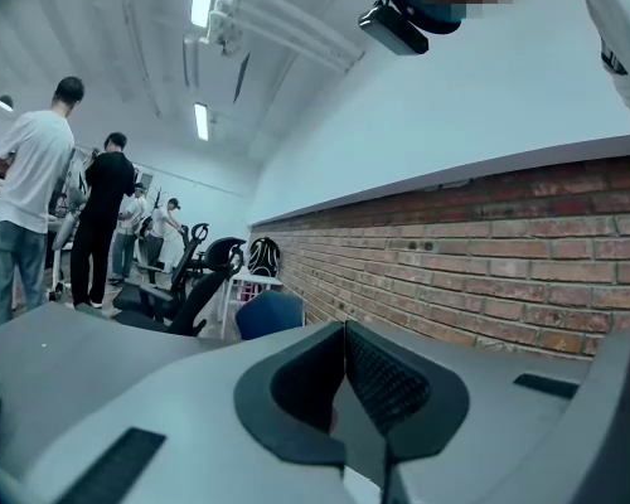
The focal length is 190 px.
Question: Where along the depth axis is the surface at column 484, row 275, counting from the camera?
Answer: 45.2 centimeters

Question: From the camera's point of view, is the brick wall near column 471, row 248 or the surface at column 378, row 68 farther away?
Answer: the surface at column 378, row 68

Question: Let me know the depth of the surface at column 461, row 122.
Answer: 42.6 centimeters

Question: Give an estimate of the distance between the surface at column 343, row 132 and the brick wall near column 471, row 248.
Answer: 109.0 centimeters

